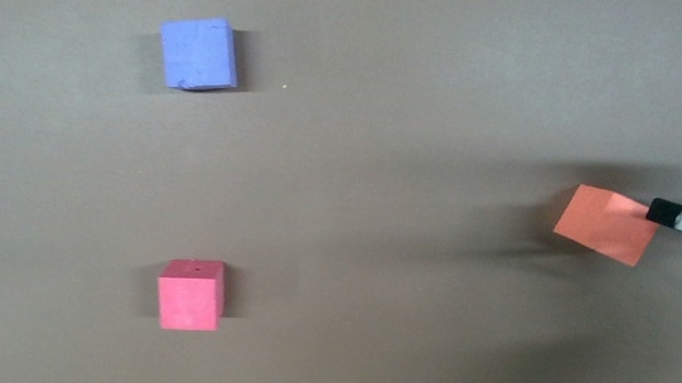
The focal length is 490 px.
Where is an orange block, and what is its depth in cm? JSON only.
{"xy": [609, 226], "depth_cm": 49.3}
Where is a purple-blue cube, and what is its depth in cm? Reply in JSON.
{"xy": [197, 53], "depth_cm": 45.3}
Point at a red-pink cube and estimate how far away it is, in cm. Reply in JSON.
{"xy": [190, 295], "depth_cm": 51.6}
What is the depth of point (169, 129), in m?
0.528
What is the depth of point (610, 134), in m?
0.527
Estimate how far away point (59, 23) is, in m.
0.501
